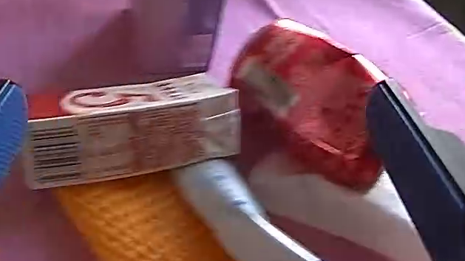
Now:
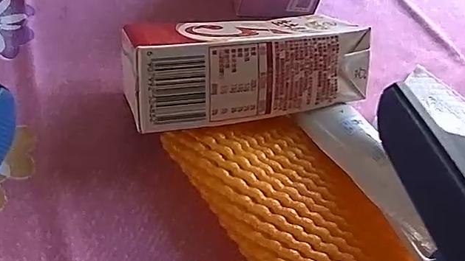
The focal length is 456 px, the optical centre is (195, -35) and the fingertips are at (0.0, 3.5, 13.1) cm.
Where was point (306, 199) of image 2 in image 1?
[170, 246]
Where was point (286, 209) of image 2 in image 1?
[151, 254]
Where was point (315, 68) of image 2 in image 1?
[179, 132]
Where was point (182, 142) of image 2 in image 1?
[69, 196]
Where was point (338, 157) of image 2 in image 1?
[199, 209]
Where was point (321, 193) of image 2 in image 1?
[184, 240]
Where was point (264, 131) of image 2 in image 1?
[138, 186]
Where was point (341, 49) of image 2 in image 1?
[203, 113]
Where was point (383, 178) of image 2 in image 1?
[238, 228]
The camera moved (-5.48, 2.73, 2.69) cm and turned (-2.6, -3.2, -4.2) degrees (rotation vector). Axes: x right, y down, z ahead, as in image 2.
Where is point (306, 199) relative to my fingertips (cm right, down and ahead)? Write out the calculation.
Match in image 1: (170, 246)
Lens distortion: too large to triangulate
Depth ≈ 16.1 cm
Right of the camera ≈ 4.4 cm
Down from the camera ≈ 9.4 cm
Offset = (right, down, depth) - fingertips = (4.4, 9.4, 16.1) - (0.0, 3.5, 13.1) = (4.4, 5.9, 3.0) cm
Would the fingertips close on that exact spot? no
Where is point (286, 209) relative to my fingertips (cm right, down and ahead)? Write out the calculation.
Match in image 1: (151, 254)
Lens distortion: too large to triangulate
Depth ≈ 15.6 cm
Right of the camera ≈ 3.5 cm
Down from the camera ≈ 9.5 cm
Offset = (right, down, depth) - fingertips = (3.5, 9.5, 15.6) - (0.0, 3.5, 13.1) = (3.5, 6.0, 2.5) cm
Would the fingertips close on that exact spot? no
